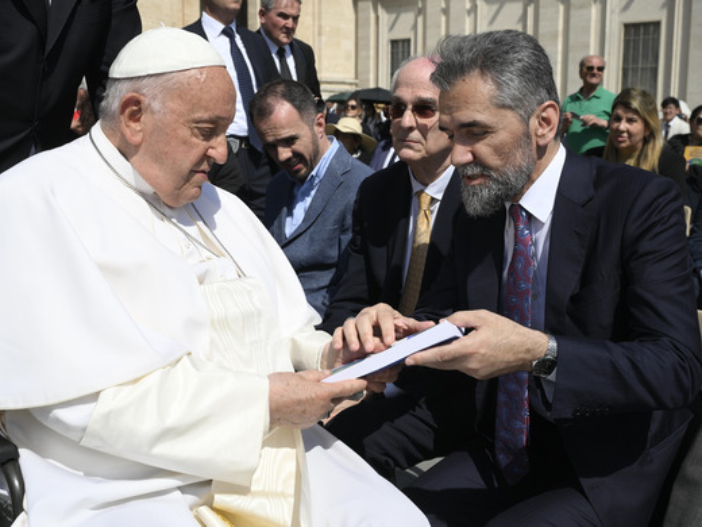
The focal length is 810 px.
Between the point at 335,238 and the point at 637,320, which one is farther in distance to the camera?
the point at 335,238

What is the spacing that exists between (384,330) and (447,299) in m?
0.57

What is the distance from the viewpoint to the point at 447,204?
3.30 m

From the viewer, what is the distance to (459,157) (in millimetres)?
2518

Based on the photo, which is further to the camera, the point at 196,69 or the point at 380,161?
the point at 380,161

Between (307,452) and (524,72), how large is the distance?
1.29 m

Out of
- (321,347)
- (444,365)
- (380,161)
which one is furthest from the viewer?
(380,161)

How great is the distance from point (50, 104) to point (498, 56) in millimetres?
1633

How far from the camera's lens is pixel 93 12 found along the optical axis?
301 centimetres

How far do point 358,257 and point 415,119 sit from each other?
0.65 meters

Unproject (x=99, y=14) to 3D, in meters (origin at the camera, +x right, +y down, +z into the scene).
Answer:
(-0.95, -0.94, 3.04)

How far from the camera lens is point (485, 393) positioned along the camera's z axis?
2.68 m

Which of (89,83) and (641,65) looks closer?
(89,83)

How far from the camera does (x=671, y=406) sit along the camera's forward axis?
7.34 feet

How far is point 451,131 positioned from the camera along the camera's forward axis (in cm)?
254

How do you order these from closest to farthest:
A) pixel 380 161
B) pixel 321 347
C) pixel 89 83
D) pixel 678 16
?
1. pixel 321 347
2. pixel 89 83
3. pixel 380 161
4. pixel 678 16

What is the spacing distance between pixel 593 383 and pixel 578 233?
471mm

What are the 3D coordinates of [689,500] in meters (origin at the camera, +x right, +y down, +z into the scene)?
(0.93, 0.66, 2.30)

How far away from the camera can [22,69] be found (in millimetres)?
2801

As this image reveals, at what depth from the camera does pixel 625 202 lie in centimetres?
241

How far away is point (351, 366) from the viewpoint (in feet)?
7.21

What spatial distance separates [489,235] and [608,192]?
1.37 feet

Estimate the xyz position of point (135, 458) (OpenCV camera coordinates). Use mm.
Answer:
(-525, 476, 1965)
